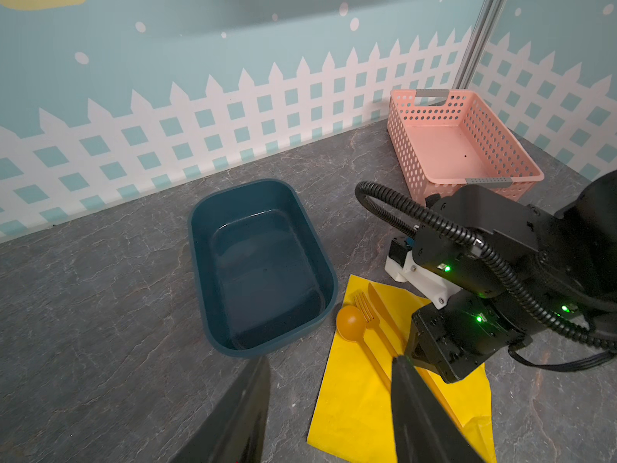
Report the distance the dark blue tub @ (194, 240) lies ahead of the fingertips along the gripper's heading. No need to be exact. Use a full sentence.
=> To be level with the dark blue tub @ (194, 240), the gripper must still advance 25 cm.
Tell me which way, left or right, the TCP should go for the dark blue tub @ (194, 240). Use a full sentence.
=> Relative to my fingers, the dark blue tub @ (194, 240) is on my left.
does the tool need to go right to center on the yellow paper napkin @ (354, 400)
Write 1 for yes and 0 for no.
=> 1
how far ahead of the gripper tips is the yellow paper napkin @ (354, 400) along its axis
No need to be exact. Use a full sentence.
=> The axial distance from the jaws to the yellow paper napkin @ (354, 400) is 13 cm.
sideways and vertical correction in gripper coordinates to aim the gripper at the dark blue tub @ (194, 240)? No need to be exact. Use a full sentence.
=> It's 19 cm left and 9 cm down in the gripper's frame.
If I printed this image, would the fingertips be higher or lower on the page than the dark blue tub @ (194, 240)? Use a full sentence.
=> The fingertips are lower in the image.
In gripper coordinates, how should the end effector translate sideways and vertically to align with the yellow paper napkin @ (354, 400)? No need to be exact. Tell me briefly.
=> Move the gripper 3 cm right and 23 cm down.
